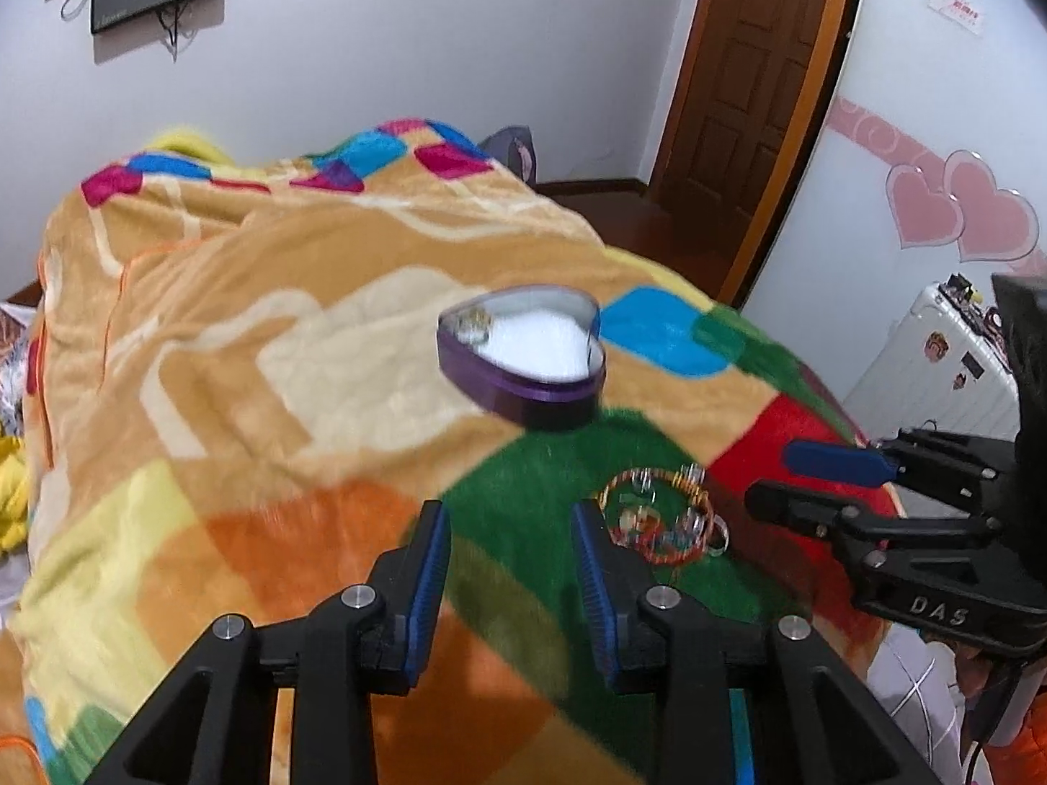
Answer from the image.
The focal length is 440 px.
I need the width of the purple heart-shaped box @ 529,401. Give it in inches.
3.6
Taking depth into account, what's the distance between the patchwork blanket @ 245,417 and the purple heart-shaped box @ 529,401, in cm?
15.8
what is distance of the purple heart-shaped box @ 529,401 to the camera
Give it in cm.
22.2
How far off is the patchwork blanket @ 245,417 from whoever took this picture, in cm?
21.5
